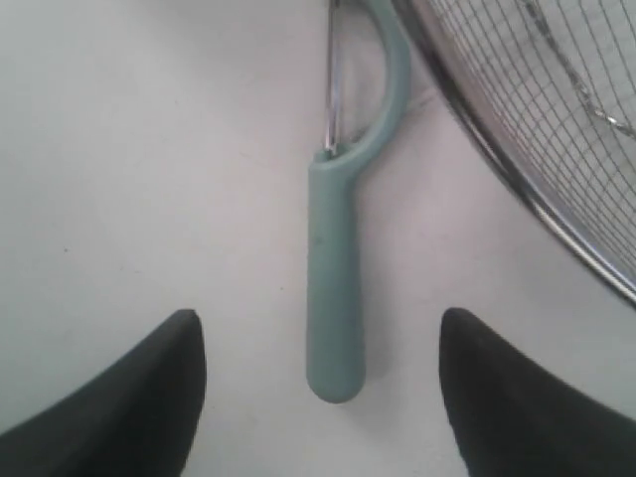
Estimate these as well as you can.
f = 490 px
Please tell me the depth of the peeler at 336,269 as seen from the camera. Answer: The camera depth at the peeler at 336,269 is 7.3 inches.
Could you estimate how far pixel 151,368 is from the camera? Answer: The camera depth at pixel 151,368 is 3.5 inches.
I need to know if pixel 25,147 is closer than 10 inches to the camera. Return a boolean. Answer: true
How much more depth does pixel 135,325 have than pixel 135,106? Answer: The depth of pixel 135,325 exceeds that of pixel 135,106 by 1.2 inches.
